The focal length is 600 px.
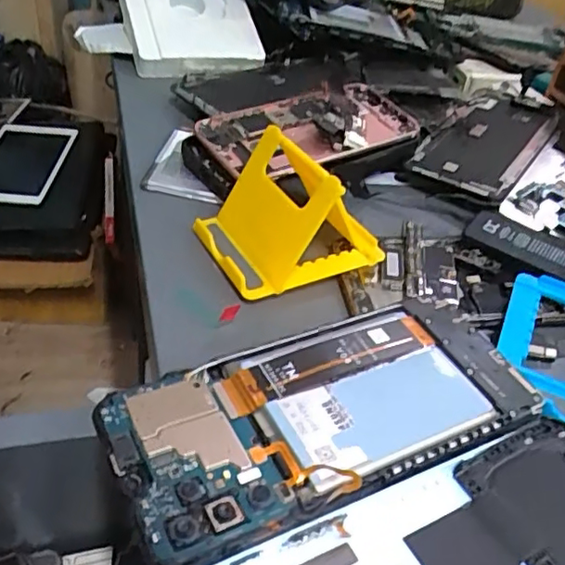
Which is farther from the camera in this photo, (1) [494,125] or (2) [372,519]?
(1) [494,125]

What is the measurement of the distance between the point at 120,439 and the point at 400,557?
9.8 centimetres

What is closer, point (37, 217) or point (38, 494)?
point (38, 494)

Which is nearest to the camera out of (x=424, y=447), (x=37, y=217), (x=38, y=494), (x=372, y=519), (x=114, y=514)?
(x=372, y=519)

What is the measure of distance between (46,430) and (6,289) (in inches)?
36.76

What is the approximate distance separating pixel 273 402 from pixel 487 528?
0.271ft

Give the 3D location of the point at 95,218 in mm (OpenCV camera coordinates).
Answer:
(-354, -121, 1141)

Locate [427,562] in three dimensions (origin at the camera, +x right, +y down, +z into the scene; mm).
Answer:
(45, 88, 186)

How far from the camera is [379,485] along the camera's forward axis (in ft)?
0.66

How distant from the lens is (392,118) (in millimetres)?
399

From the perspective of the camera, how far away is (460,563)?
0.614 feet

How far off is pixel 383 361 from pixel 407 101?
24.6 centimetres

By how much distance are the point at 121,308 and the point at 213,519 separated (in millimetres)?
1036

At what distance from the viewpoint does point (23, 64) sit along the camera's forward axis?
5.938 feet

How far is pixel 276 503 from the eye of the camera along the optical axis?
18.9 centimetres

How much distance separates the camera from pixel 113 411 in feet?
0.69

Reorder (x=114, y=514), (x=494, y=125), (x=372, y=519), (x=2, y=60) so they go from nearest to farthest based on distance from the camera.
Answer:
(x=372, y=519) < (x=114, y=514) < (x=494, y=125) < (x=2, y=60)

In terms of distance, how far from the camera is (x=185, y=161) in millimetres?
368

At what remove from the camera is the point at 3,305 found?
3.981ft

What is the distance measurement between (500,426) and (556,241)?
15.1cm

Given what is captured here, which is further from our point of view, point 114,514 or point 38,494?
point 114,514

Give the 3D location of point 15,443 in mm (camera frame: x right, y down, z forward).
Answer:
(-123, 74, 274)

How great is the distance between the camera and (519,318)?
0.947ft
